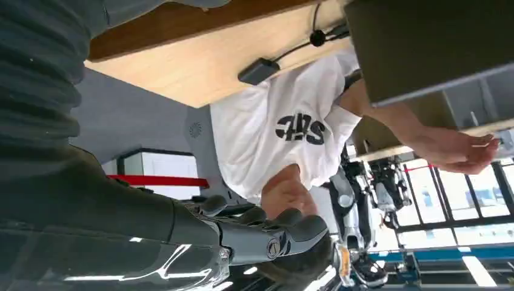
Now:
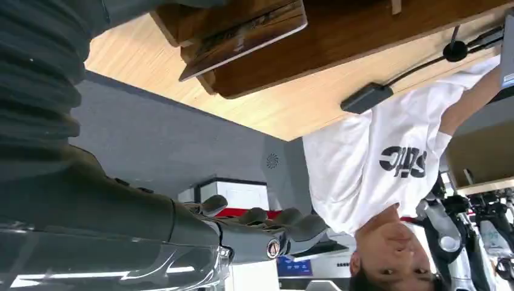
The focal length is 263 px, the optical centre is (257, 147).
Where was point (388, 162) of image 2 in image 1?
[283, 130]
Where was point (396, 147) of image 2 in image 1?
[290, 116]
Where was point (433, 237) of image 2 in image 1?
[335, 196]
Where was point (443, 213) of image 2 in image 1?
[343, 176]
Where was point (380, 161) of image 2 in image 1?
[277, 129]
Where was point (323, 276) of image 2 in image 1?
hidden
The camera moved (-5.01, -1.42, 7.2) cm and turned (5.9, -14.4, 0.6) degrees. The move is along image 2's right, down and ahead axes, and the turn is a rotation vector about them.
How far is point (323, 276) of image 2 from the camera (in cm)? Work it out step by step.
Match in image 1: hidden, so can't triangulate
Depth ≈ 717.2 cm
